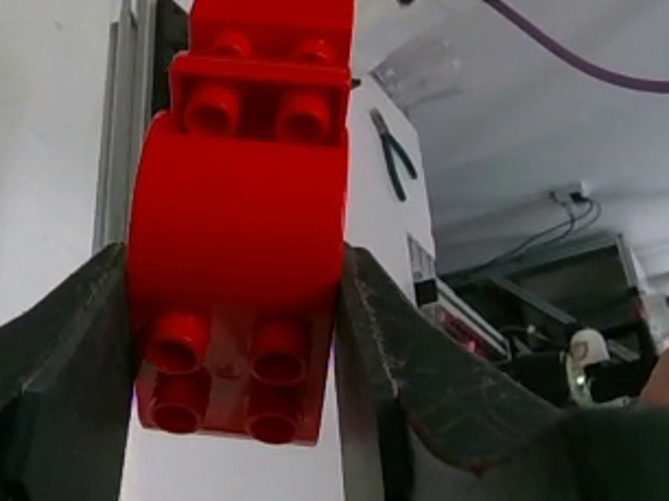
Depth difference? the spot at (621, 318) vs. the spot at (278, 423). Answer in meters. Round it.

About 2.8 meters.

How much deeper does the spot at (541, 257) sit in the image than the spot at (471, 114), in meters? Round it.

About 1.8 meters.

Please tell me the depth of the spot at (665, 202) as seen from the camera. Answer in meters. Round it.

About 2.8 meters.

Determine whether the spot at (495, 138) is positioned at a distance of less than 0.62 meters from the camera. Write 1 for yes and 0 for no.

0

Guess how far the spot at (453, 108) is from the lens. Answer in meters. Round it.

About 1.3 meters.

Checking: how far is the spot at (278, 423) from the spot at (541, 257), in meters? Round it.

About 3.0 meters.

